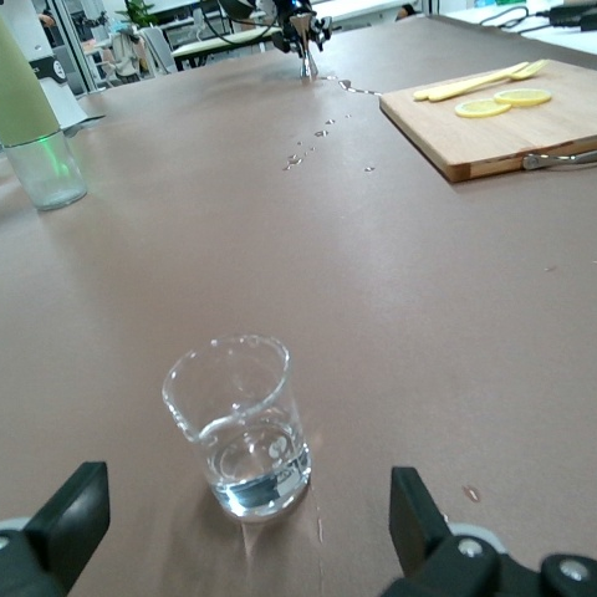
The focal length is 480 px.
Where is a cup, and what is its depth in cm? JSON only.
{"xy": [228, 397], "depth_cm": 21.6}
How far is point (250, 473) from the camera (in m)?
0.181
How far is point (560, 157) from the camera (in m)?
0.404
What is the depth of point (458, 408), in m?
0.214
